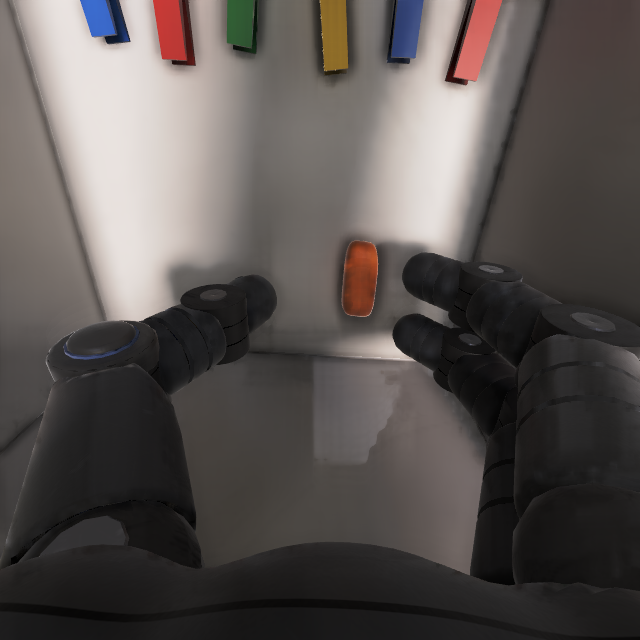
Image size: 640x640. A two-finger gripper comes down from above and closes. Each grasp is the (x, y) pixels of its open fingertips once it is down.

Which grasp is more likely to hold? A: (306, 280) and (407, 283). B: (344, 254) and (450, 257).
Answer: A

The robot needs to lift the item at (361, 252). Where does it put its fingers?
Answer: [[322, 273], [392, 276]]

